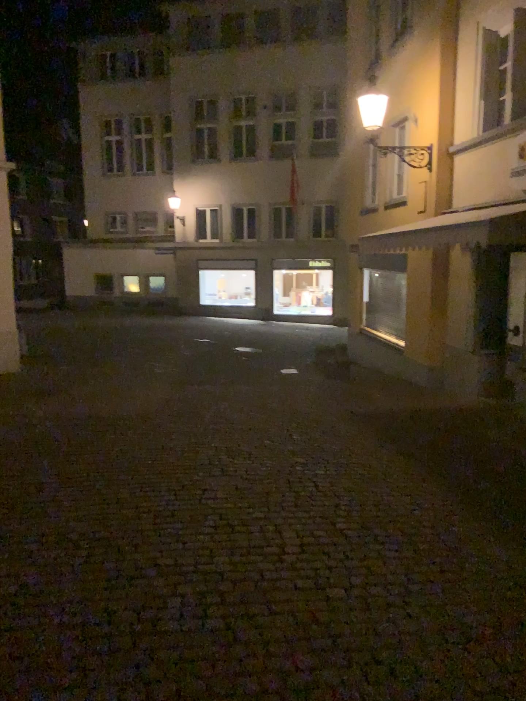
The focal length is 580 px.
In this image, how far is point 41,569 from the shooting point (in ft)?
10.1

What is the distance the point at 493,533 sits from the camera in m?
3.79

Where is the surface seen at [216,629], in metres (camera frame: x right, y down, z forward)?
(-0.20, 1.27, 2.58)

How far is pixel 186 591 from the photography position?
2.89 metres

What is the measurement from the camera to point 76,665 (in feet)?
7.66

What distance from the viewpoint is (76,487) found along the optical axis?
4367 millimetres

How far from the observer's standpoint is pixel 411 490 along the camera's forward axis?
15.0ft

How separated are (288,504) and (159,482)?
3.45 feet

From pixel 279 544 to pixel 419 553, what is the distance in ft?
2.71

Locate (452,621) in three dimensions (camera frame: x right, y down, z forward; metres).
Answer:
(0.89, 1.31, 2.73)

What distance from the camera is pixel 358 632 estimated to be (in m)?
2.61

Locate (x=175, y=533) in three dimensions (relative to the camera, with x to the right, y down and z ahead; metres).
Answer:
(-0.53, 1.18, 3.59)

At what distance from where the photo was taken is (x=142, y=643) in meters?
2.47

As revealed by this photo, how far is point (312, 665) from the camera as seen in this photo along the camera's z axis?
2.37 metres
